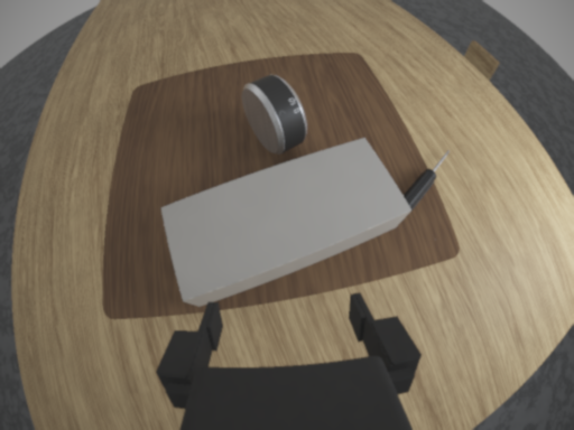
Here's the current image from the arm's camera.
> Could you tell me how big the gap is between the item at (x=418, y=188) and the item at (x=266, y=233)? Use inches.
0.5
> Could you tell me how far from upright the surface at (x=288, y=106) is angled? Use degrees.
49
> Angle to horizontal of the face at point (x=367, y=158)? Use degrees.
0
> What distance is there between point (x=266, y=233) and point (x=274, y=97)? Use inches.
4.9
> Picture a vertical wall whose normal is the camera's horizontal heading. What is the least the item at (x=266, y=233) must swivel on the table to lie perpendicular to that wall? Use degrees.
68
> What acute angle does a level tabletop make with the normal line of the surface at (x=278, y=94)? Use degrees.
70
